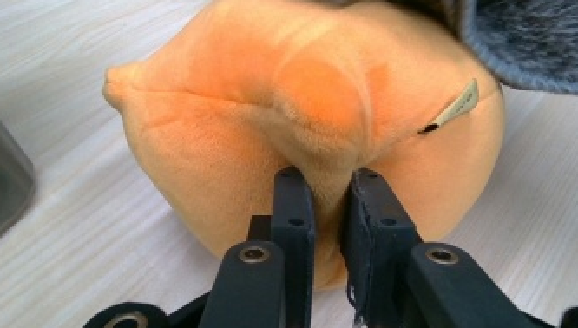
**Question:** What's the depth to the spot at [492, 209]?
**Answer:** 20 centimeters

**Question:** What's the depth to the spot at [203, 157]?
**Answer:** 10 centimeters

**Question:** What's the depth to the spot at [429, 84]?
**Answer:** 10 centimeters

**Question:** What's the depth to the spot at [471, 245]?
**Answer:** 18 centimeters

